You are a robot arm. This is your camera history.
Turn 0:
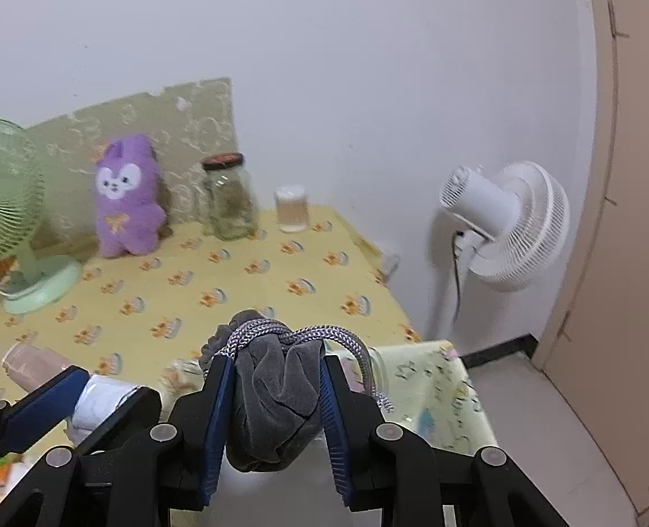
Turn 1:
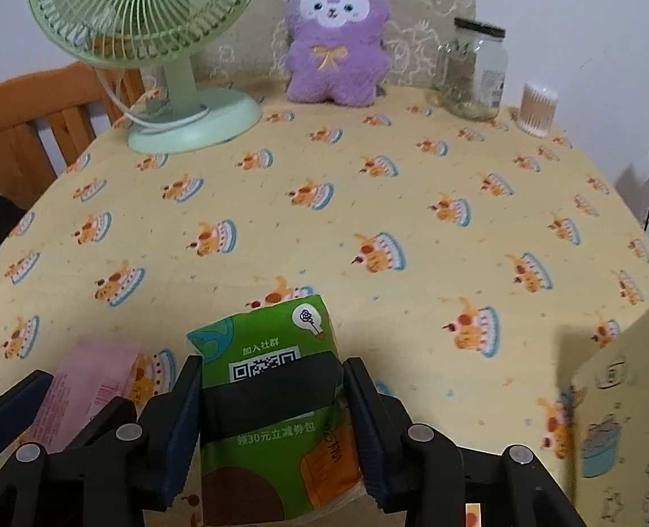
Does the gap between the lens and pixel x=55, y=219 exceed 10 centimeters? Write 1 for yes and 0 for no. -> 1
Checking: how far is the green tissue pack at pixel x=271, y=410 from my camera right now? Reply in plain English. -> The camera's distance to the green tissue pack at pixel x=271, y=410 comes out to 9.5 centimeters.
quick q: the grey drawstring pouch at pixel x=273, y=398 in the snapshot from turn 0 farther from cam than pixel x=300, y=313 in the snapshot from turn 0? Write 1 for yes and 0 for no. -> 0
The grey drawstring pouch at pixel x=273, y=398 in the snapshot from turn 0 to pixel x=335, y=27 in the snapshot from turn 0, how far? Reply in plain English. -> In the real scene, the grey drawstring pouch at pixel x=273, y=398 in the snapshot from turn 0 and pixel x=335, y=27 in the snapshot from turn 0 are separated by 67.4 centimeters, point to point.
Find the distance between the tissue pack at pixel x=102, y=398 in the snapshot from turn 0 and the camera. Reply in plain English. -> In camera coordinates, the tissue pack at pixel x=102, y=398 in the snapshot from turn 0 has a depth of 11.6 centimeters.
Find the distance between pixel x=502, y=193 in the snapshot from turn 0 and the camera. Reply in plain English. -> The distance between the lens and pixel x=502, y=193 in the snapshot from turn 0 is 63.0 centimeters.
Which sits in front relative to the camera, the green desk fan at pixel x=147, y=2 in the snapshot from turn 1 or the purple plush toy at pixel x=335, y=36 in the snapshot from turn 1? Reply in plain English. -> In the comparison between the green desk fan at pixel x=147, y=2 in the snapshot from turn 1 and the purple plush toy at pixel x=335, y=36 in the snapshot from turn 1, the closer to the camera is the green desk fan.
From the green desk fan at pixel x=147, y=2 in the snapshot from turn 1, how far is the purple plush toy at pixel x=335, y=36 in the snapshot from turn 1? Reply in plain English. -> The distance of the green desk fan at pixel x=147, y=2 in the snapshot from turn 1 from the purple plush toy at pixel x=335, y=36 in the snapshot from turn 1 is about 24.0 centimeters.
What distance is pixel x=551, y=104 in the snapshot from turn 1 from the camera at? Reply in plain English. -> Measured from the camera, pixel x=551, y=104 in the snapshot from turn 1 is 38.0 centimeters away.
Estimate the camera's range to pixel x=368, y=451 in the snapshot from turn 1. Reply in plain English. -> The depth of pixel x=368, y=451 in the snapshot from turn 1 is 7.9 centimeters.
